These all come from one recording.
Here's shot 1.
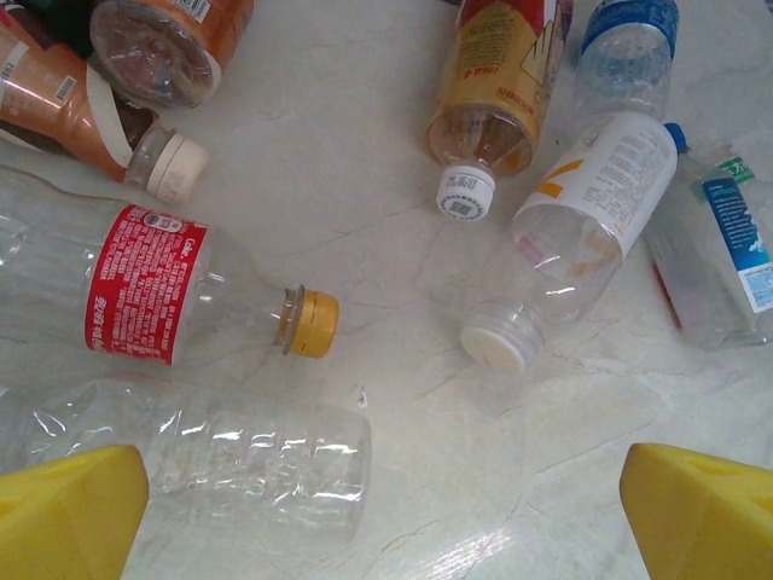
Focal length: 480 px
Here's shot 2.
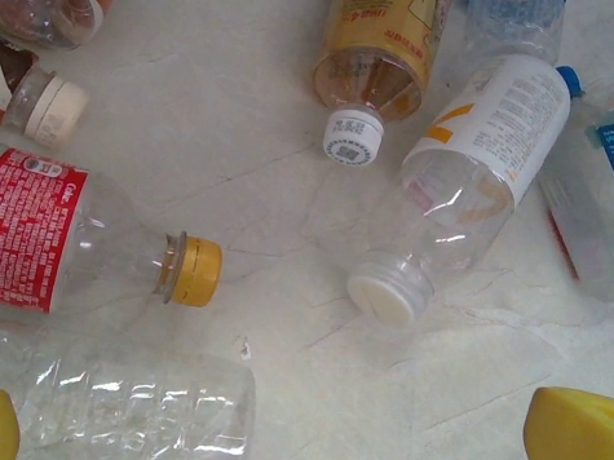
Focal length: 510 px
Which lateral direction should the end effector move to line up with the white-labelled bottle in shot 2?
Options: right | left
right
